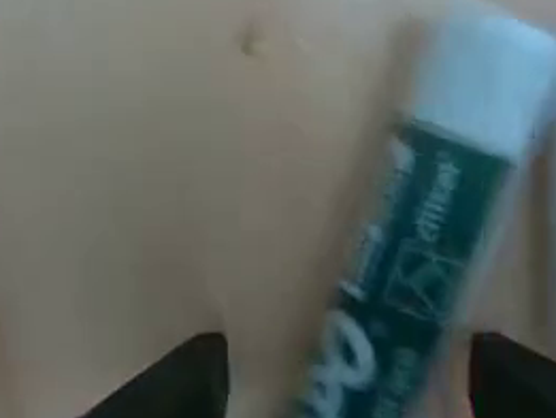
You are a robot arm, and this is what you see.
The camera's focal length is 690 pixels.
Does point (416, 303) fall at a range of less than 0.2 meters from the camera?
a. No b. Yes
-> b.
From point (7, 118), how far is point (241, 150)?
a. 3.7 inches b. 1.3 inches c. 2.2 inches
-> b.
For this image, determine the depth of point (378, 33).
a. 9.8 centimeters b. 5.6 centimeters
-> a.
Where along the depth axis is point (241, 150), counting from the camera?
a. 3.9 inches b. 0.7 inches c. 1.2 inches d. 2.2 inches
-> a.
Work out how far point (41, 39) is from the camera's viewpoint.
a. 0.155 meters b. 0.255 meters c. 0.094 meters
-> c.
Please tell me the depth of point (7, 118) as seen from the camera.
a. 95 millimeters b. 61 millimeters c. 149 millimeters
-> a.
